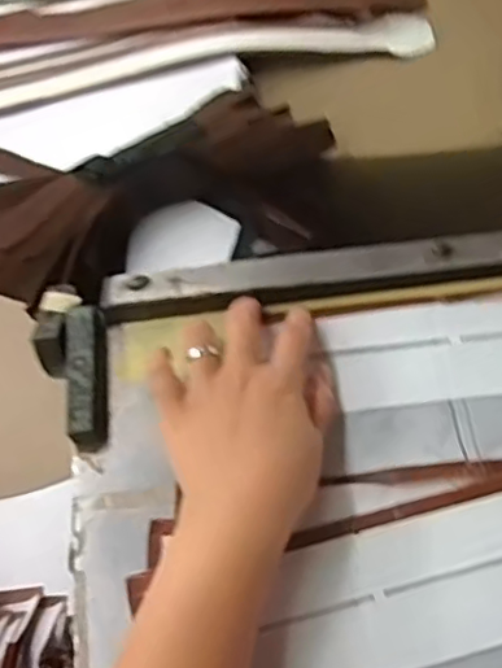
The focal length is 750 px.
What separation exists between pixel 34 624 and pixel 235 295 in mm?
214

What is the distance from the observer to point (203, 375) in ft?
1.248

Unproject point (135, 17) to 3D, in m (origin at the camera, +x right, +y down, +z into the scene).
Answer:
(-0.113, -0.309, 0.807)

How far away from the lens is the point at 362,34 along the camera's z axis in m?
0.783

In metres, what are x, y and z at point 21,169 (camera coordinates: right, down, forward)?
(-0.204, -0.142, 0.706)

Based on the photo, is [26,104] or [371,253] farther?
[26,104]

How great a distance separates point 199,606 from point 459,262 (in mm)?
264

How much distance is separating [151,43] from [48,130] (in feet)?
0.462

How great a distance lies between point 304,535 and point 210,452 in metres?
0.067

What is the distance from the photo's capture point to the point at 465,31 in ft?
2.532

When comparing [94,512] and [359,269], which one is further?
[359,269]

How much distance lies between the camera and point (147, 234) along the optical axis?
0.630m

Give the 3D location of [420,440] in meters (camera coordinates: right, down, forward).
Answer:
(0.091, 0.058, 0.395)

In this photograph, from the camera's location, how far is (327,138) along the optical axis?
26.94 inches

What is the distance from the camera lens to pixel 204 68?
74.9 centimetres

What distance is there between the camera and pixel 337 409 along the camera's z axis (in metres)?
0.401

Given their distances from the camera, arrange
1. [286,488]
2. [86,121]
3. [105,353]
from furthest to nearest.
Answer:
[86,121] > [105,353] > [286,488]

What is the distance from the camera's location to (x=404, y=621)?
0.338 meters

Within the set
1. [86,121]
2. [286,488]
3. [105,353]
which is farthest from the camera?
[86,121]

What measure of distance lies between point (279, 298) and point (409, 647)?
0.692 feet

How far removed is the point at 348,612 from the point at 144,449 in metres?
0.144

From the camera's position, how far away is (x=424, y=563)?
0.352 meters

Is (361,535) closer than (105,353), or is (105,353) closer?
(361,535)
